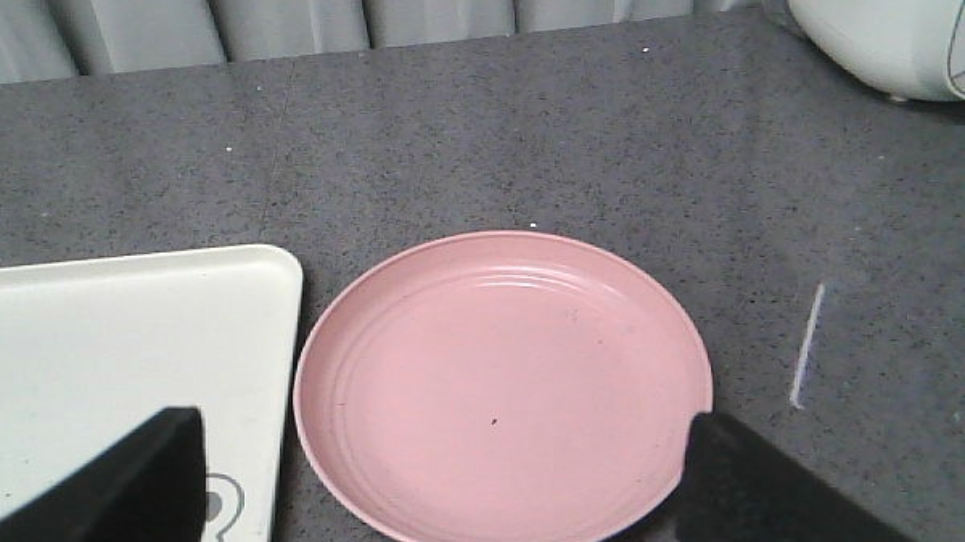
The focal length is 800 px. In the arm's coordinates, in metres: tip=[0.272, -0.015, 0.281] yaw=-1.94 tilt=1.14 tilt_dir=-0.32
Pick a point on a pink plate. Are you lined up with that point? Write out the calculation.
Pink plate: pixel (499, 393)
Where the gripper would land if it went straight down: below the image
Gap right in the image ~ 0.005 m
Gap up in the image ~ 0.176 m
Image right, in the arm's axes = (cos(yaw), sin(yaw)) = (cos(-1.94), sin(-1.94)) = (-0.361, -0.933)
Image up, in the arm's axes = (-sin(yaw), cos(yaw)) = (0.933, -0.361)
Move = gap right * image right + gap up * image up = 0.005 * (-0.361, -0.933) + 0.176 * (0.933, -0.361) = (0.162, -0.068) m
Target = tip + move = (0.272, -0.015) + (0.162, -0.068) = (0.434, -0.083) m
Distance to move = sqrt(0.162**2 + (-0.068)**2) = 0.176 m
Lined up (within 0.02 m)? 0.176 >= 0.02, so no
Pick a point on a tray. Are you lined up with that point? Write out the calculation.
Tray: pixel (98, 344)
Where the gripper would land if it went straight down: below the image
Gap right in the image ~ -0.220 m
Gap up in the image ~ 0.224 m
Image right, in the arm's axes = (cos(yaw), sin(yaw)) = (cos(-1.94), sin(-1.94)) = (-0.361, -0.933)
Image up, in the arm's axes = (-sin(yaw), cos(yaw)) = (0.933, -0.361)
Move = gap right * image right + gap up * image up = -0.220 * (-0.361, -0.933) + 0.224 * (0.933, -0.361) = (0.288, 0.124) m
Target = tip + move = (0.272, -0.015) + (0.288, 0.124) = (0.560, 0.109) m
Distance to move = sqrt(0.288**2 + 0.124**2) = 0.314 m
Lined up (within 0.02 m)? 0.314 >= 0.02, so no
